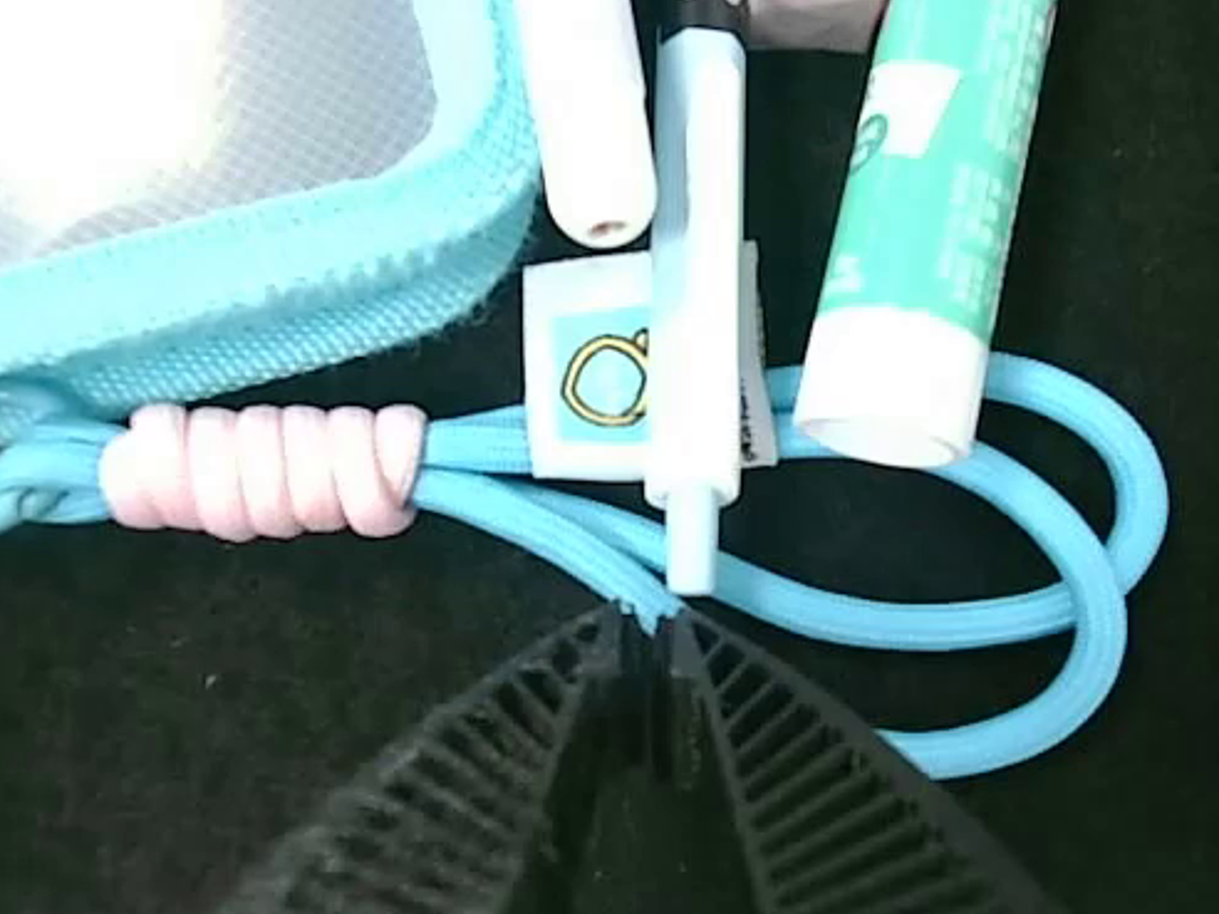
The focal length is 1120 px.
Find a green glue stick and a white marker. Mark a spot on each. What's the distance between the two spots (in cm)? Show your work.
Green glue stick: at (945, 152), depth ~ 12.5 cm
White marker: at (585, 78), depth ~ 11.9 cm
Offset in the image plane ~ 4.0 cm
Depth offset = 12.5 - 11.9 = 0.6 cm
Total distance = sqrt(offset in the image plane**2 + depth offset**2) = sqrt(4.0**2 + 0.6**2) = 4.0 cm
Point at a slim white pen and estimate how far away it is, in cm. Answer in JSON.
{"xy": [694, 271], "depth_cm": 12.8}
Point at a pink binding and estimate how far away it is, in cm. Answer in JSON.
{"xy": [263, 464], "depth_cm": 13.0}
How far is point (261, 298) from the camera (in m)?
0.124
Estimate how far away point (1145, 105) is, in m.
0.146
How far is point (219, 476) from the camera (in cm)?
12.9
